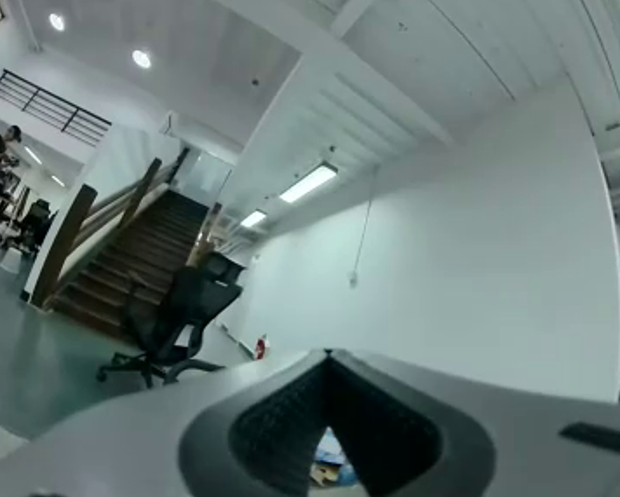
Input: What distance separates the surface at (150, 330) from the camera, in metres? Answer in JSON.
Output: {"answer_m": 1.43}
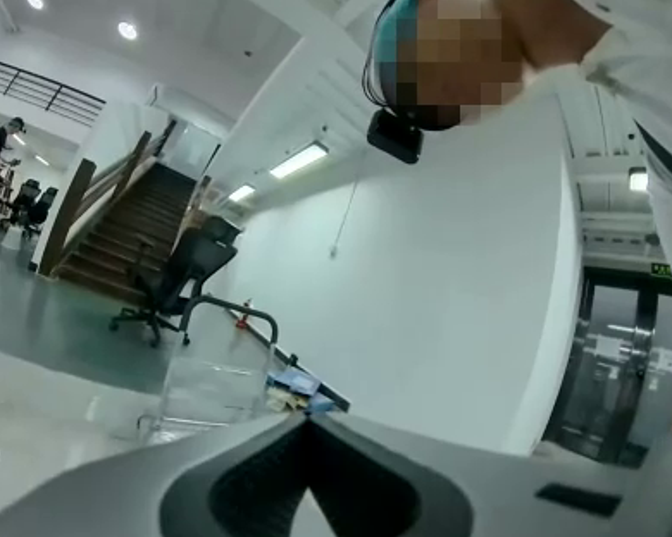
Input: What distance separates the surface at (202, 57) from the camera, in metres? Answer in JSON.
Output: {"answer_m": 4.45}
